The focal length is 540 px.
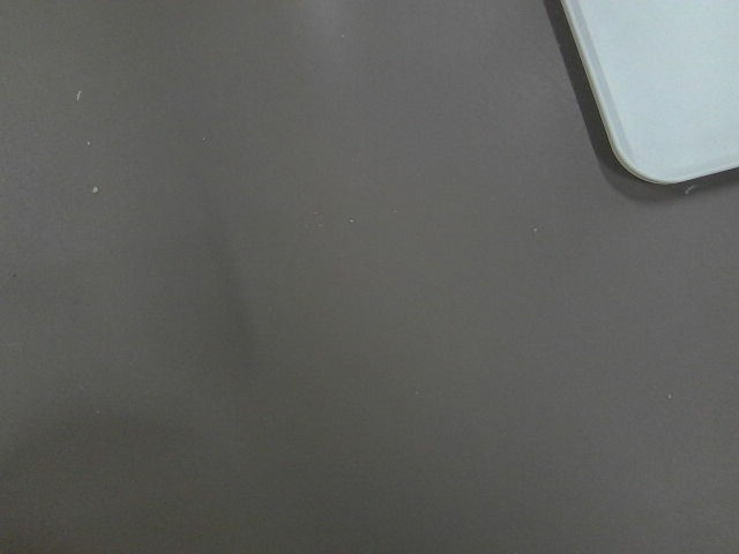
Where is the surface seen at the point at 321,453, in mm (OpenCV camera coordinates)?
(-30, 107, 332)

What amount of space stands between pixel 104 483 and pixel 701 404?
37.2 centimetres

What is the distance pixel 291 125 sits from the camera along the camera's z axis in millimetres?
366

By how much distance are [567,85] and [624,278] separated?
0.135 meters

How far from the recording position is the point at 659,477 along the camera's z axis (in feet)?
1.055

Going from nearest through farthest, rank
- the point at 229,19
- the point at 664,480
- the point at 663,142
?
the point at 664,480 → the point at 663,142 → the point at 229,19

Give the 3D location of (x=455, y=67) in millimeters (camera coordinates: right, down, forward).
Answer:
(58, -146, 367)

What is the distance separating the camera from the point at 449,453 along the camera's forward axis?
329 millimetres

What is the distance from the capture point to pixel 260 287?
1.148 ft

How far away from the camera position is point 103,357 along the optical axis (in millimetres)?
347

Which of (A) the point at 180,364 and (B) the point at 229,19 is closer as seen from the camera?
(A) the point at 180,364

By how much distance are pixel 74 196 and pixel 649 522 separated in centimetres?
42.1

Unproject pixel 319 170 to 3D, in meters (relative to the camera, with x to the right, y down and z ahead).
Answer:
(-0.034, -0.074, 0.360)

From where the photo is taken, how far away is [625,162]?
1.116 feet

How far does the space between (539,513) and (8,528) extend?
0.329 meters

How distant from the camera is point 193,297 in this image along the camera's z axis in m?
0.351

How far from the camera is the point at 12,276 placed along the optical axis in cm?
35.8

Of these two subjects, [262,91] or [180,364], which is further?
[262,91]

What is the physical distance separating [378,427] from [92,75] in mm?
313

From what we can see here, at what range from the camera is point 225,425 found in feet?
1.107

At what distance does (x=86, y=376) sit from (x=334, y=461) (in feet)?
0.555

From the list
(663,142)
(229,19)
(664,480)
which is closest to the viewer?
(664,480)
